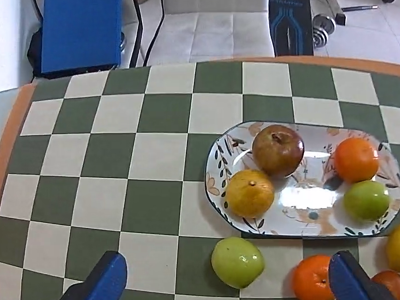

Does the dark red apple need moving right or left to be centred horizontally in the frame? left
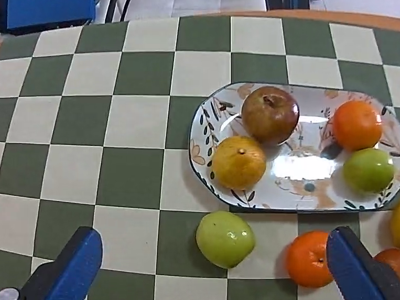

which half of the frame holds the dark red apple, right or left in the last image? right
